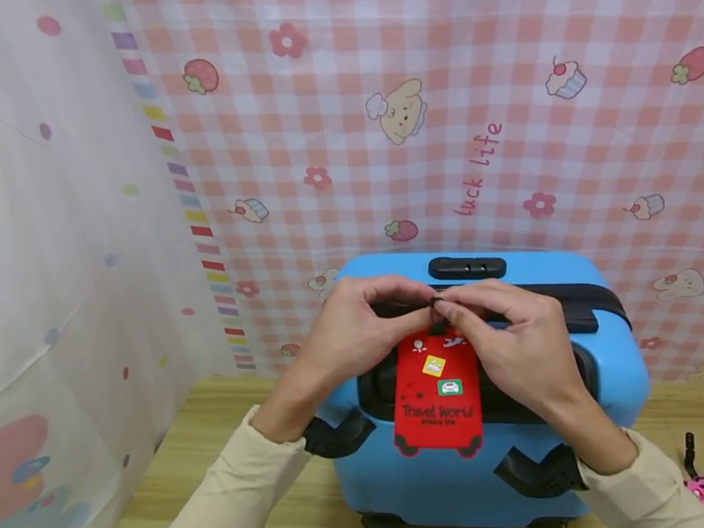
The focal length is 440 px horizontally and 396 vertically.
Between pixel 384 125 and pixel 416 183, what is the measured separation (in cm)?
9.7

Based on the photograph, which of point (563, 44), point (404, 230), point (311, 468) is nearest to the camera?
point (563, 44)

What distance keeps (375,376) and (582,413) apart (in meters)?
0.164

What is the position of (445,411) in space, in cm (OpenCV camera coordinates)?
(7.2, 12.6, 33.7)

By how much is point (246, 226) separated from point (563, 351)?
1.485 feet

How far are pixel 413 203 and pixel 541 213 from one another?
16.6 centimetres

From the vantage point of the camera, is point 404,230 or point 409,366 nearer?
point 409,366

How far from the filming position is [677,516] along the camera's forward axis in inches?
10.41

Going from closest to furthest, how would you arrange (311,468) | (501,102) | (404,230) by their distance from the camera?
(501,102) < (404,230) < (311,468)

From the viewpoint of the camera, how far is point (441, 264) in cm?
45.5

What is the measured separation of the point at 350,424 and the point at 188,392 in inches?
22.38

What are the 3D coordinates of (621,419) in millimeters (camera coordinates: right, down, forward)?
(229, 147, 354)

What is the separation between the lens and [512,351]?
0.298 m

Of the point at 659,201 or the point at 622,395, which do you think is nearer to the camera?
the point at 622,395

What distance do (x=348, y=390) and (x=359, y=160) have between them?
11.46 inches

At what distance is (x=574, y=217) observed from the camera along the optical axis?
53.7cm

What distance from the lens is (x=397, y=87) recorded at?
17.95 inches

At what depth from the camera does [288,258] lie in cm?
65.3

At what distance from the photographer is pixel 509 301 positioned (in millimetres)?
307

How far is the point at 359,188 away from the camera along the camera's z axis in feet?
1.814

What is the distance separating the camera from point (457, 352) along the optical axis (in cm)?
36.5

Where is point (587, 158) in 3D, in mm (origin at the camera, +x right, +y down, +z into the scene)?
(273, -136, 480)

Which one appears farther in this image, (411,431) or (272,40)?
(272,40)
